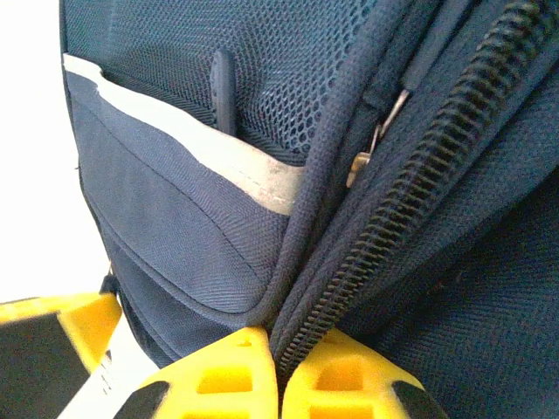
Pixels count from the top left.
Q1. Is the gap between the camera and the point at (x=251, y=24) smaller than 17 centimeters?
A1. Yep

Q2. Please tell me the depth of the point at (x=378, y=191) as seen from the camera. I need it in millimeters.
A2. 63 millimeters

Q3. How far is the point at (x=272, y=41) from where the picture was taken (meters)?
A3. 0.083 meters

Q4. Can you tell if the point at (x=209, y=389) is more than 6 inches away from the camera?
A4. Nope

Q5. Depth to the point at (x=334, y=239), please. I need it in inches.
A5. 2.8 inches

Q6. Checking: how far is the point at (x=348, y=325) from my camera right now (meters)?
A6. 0.086 meters

